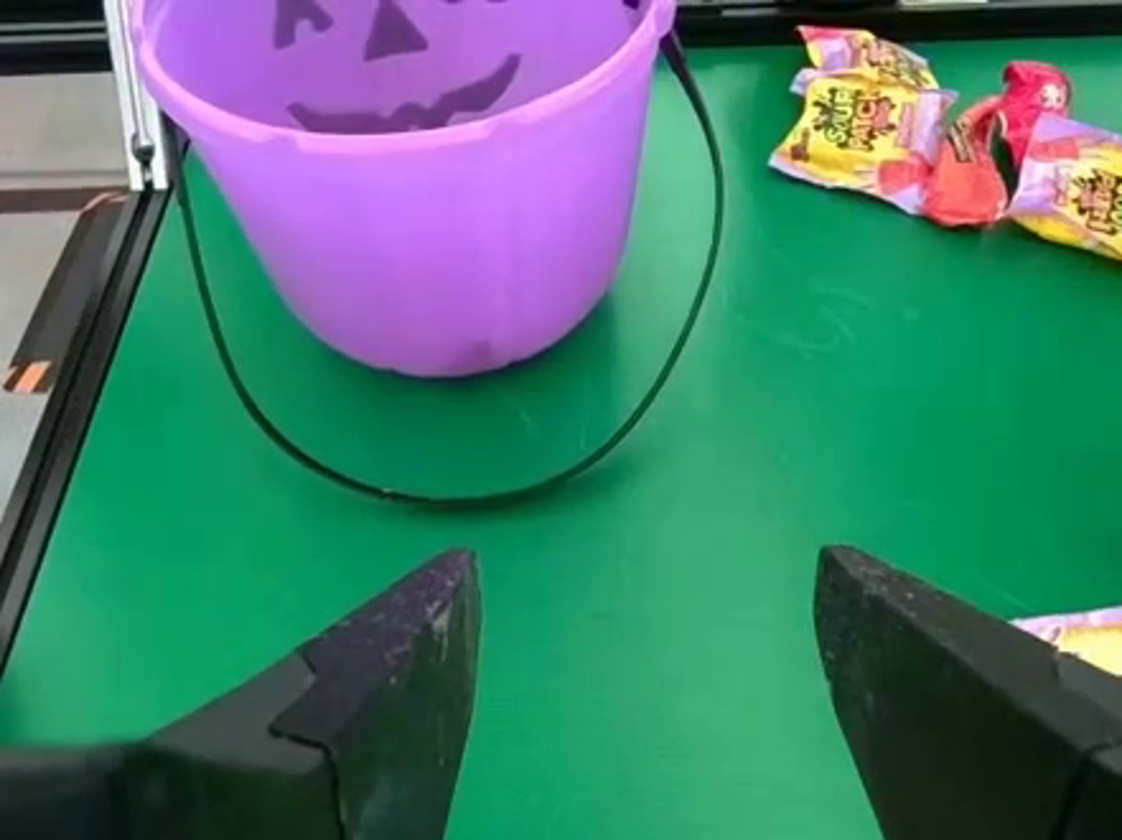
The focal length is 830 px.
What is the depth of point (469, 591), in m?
0.096
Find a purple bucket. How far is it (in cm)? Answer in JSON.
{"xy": [454, 182], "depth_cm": 23.1}
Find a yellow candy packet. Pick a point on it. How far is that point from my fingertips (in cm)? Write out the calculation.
Where the fingertips would meet: pixel (646, 594), depth ≈ 10.9 cm
Yellow candy packet: pixel (861, 141), depth ≈ 40.0 cm
Forward = object depth - fingertip depth = 40.0 - 10.9 = 29.1 cm
Right of the fingertips ≈ 13.3 cm
Down from the fingertips ≈ -17.0 cm
Total distance = √(forward² + right² + down²) = √(29.1² + 13.3² + (-17.0)²) = 36.2 cm
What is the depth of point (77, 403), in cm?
34.3
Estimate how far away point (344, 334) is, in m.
0.308
